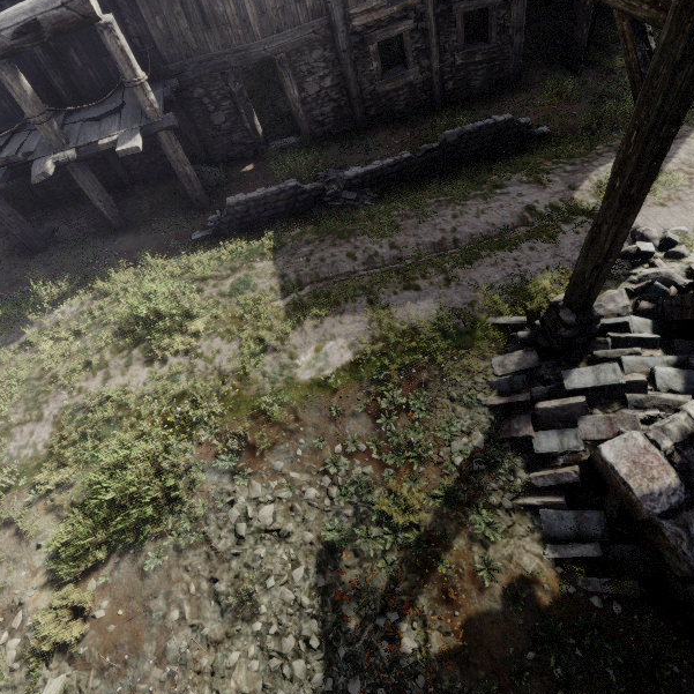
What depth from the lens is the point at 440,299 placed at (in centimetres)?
722

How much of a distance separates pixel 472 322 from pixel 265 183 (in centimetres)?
742

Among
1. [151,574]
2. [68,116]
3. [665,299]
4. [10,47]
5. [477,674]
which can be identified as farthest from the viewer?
[68,116]

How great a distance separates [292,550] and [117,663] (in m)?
2.55

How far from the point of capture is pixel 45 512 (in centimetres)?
613

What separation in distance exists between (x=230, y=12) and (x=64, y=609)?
1244 cm

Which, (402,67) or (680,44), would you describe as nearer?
(680,44)

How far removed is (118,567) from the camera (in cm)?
552

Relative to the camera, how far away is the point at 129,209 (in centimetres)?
1078

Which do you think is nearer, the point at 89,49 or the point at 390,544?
the point at 390,544

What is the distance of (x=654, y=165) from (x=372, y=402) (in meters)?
4.68

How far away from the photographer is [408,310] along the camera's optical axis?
7.20 metres

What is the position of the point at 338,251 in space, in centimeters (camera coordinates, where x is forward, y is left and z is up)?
(843, 18, 221)

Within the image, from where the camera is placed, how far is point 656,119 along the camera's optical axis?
3.09 m

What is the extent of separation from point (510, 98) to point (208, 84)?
8934 mm

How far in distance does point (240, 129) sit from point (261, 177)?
5.28ft

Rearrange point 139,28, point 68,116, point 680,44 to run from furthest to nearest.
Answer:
point 68,116 → point 139,28 → point 680,44

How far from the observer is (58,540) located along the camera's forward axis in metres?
5.39

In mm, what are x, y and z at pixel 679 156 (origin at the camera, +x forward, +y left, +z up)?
(8364, -7638, 4385)

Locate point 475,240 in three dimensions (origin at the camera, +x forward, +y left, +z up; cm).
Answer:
(802, -280, 233)

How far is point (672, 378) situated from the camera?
5.13m

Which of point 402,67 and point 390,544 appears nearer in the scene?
point 390,544

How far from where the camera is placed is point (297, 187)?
902 centimetres
